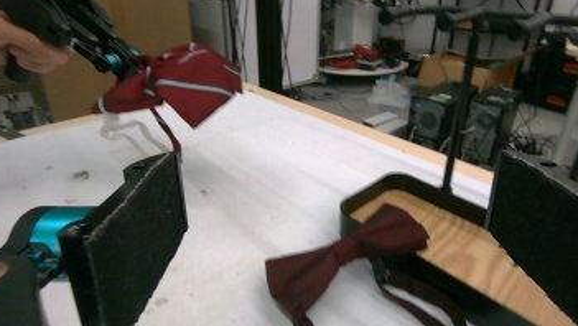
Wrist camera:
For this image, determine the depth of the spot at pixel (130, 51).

Approximately 13.5 inches.

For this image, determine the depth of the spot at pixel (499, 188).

Approximately 3.7 inches.

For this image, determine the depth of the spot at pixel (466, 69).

Approximately 10.9 inches.

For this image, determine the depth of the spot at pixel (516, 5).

Approximately 103.6 inches.

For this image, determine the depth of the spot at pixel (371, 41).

Approximately 127.7 inches.

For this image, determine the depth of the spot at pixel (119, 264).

Approximately 2.6 inches.

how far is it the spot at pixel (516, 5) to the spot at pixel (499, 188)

It comes to 128.8 inches.

